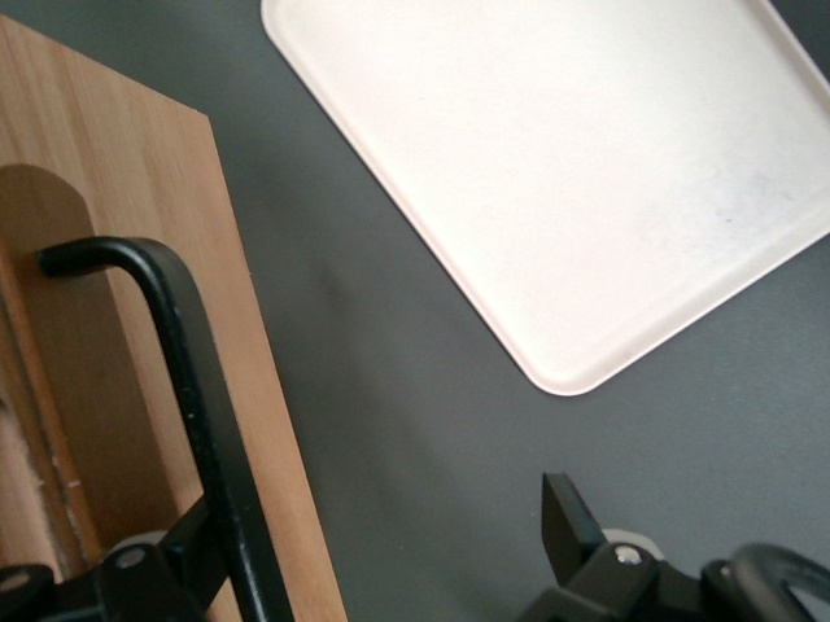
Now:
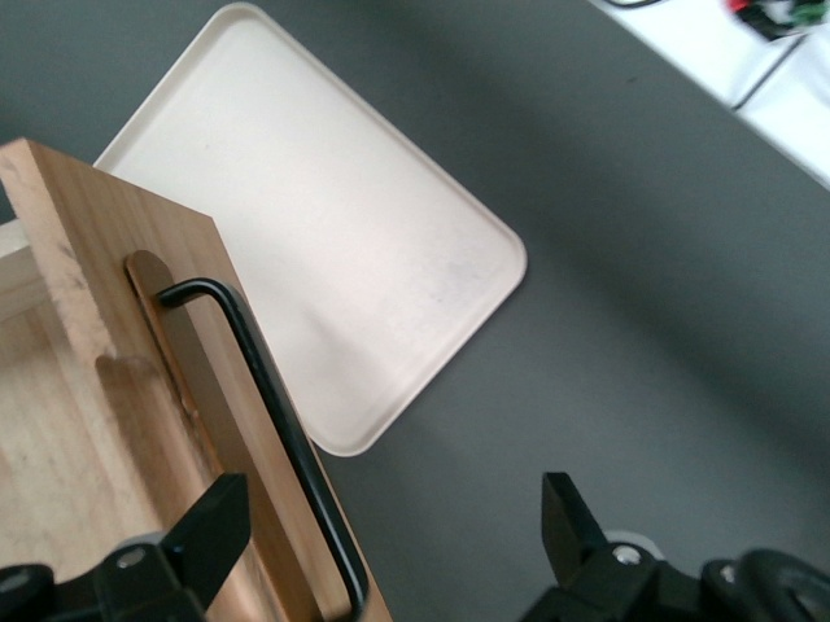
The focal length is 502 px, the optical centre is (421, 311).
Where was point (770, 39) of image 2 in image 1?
out of view
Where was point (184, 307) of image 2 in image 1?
moved
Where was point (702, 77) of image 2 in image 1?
out of view
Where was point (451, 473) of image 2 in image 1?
[685, 440]
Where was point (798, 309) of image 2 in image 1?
out of view
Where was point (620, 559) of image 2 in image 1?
on the gripper
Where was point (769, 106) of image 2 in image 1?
out of view
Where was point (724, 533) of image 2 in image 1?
out of view
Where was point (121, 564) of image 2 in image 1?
on the gripper
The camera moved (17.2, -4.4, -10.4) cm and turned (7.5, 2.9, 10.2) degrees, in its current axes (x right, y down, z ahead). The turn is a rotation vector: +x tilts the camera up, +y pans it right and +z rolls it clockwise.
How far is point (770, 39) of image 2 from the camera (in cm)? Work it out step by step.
Same point in image 1: out of view, so can't triangulate
Estimated depth ≈ 44.4 cm
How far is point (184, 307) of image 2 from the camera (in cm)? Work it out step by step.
Same point in image 1: it moved, so can't triangulate
Estimated depth ≈ 20.5 cm
